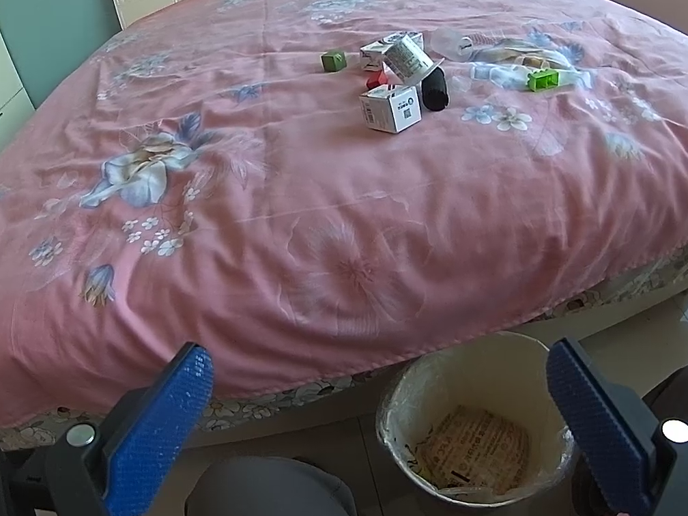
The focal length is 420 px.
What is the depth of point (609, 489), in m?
0.069
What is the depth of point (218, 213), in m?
0.425
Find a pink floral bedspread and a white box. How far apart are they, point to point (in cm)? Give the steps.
Pink floral bedspread: pixel (205, 187), depth ~ 46.2 cm
White box: pixel (391, 110), depth ~ 46.0 cm
Gap in the image plane ~ 23.5 cm
Depth gap = 46.2 - 46.0 = 0.2 cm
Total distance = sqrt(gap in the image plane**2 + depth gap**2) = sqrt(23.5**2 + 0.2**2) = 23.5 cm
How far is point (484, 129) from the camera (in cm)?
45.8
